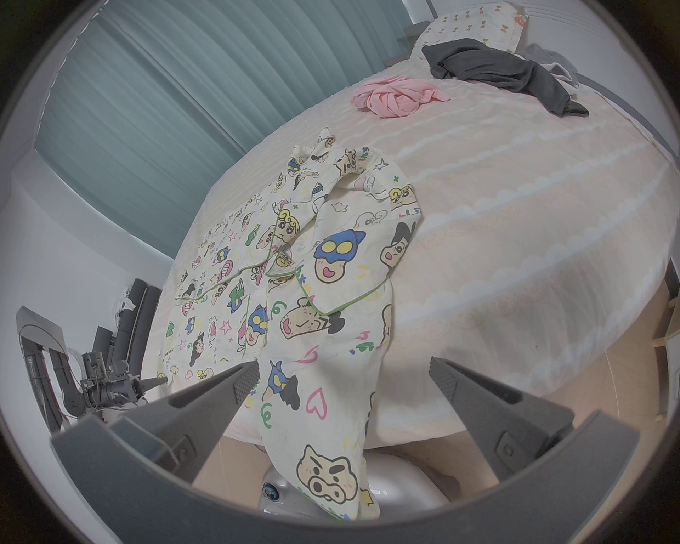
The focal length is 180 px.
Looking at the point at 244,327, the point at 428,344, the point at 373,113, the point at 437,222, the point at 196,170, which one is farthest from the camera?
the point at 196,170

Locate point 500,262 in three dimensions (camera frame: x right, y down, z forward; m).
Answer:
(0.127, -0.007, 0.117)

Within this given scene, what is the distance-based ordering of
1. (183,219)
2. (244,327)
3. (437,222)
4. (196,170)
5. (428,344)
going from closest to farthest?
(428,344)
(437,222)
(244,327)
(196,170)
(183,219)

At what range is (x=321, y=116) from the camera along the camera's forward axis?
0.596 meters

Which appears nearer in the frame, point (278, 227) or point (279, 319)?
point (279, 319)

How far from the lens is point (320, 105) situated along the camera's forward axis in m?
0.789

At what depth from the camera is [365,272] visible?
0.145 m

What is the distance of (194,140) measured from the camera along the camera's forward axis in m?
1.008

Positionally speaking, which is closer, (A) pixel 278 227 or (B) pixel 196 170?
(A) pixel 278 227

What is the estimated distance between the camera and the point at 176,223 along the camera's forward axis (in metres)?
1.538

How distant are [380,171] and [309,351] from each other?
0.724ft

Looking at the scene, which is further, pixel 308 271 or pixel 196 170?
pixel 196 170

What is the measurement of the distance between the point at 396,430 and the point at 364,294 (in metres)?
0.107

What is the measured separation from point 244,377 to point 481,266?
17.4 cm

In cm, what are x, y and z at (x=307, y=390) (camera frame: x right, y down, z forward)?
(-2.5, 9.0, 12.5)

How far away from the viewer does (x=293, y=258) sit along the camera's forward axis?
0.243 metres

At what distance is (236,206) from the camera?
51.0 centimetres

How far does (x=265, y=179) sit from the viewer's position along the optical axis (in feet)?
1.612

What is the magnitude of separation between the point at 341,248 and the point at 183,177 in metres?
1.927

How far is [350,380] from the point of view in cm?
12.1

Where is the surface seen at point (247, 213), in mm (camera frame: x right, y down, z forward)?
(-223, -142, 401)

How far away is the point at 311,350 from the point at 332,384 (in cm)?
3.3

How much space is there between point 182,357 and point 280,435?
31.3 cm
